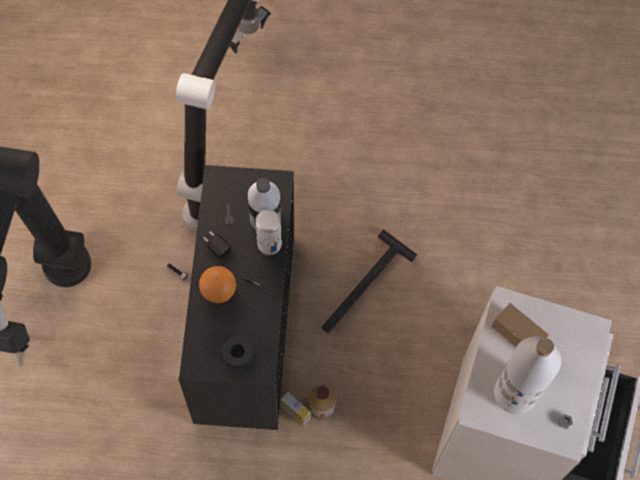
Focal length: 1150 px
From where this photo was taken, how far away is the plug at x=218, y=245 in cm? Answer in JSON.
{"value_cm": 256}
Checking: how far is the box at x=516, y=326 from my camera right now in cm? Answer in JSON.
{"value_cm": 235}
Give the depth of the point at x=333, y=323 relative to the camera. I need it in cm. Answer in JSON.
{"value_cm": 290}
